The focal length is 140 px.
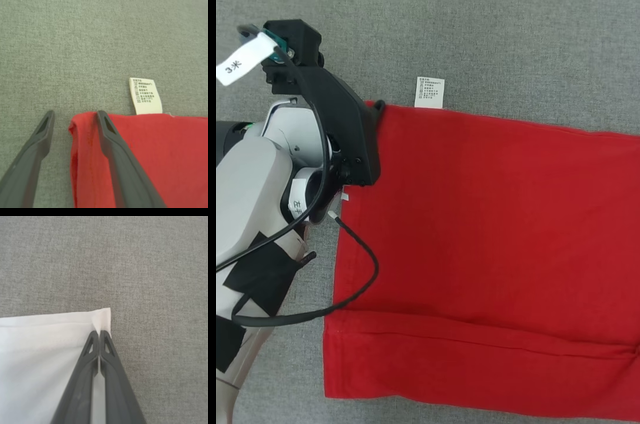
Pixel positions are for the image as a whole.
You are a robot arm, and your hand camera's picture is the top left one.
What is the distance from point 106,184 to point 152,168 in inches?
1.51

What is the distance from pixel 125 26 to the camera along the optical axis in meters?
0.133

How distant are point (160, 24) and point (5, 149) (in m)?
0.178

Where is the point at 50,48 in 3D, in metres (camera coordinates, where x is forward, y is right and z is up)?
(0.100, -0.040, 0.042)

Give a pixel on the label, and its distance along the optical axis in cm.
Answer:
[145, 96], 12.3 cm

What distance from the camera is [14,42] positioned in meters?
0.090

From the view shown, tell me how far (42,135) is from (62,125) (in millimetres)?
24

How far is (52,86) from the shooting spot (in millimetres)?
96

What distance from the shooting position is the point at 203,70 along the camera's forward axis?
0.160 m

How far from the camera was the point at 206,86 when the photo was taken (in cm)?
15.7

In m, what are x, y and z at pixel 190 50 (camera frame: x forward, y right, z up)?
(0.160, 0.087, 0.055)

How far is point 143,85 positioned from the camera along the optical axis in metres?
0.124

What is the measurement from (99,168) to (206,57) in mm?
160

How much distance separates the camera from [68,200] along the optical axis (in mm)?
89

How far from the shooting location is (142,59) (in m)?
0.131

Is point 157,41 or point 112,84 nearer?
point 112,84

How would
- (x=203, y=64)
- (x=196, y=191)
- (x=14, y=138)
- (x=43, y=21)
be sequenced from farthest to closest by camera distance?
(x=203, y=64), (x=196, y=191), (x=43, y=21), (x=14, y=138)

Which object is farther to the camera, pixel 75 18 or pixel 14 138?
pixel 75 18
